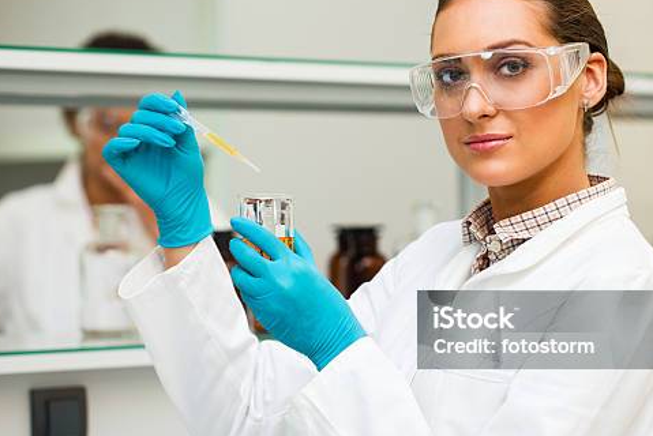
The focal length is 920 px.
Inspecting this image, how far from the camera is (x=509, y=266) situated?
3.29ft

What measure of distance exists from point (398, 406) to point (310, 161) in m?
1.87

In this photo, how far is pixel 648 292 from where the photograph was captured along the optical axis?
0.93 m

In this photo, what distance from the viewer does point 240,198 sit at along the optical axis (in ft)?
3.49

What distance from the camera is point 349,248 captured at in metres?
1.63

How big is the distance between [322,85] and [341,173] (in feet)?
4.25

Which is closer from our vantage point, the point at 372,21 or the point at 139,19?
the point at 372,21

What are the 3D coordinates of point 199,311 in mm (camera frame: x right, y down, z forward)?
(-149, 110, 1088)

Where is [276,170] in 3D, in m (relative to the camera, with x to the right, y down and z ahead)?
(-0.15, -0.14, 2.71)

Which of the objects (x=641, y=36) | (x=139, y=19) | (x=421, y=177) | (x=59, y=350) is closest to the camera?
(x=59, y=350)

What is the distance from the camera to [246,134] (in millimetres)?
2748

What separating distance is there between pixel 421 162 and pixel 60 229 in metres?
1.15

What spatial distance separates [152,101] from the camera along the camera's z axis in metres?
1.03

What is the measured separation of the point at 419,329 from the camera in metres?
1.11

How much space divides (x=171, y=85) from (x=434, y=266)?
481 millimetres

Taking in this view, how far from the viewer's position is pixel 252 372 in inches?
45.6

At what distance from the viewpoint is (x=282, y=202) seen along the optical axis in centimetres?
106

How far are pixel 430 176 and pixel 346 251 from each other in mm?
1117

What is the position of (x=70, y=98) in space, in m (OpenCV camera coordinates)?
(-0.37, -0.17, 1.35)

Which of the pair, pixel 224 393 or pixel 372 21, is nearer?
pixel 224 393

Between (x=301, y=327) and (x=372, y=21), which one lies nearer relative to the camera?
(x=301, y=327)

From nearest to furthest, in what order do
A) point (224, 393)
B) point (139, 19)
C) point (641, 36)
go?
point (224, 393) < point (641, 36) < point (139, 19)

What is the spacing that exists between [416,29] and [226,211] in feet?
5.61
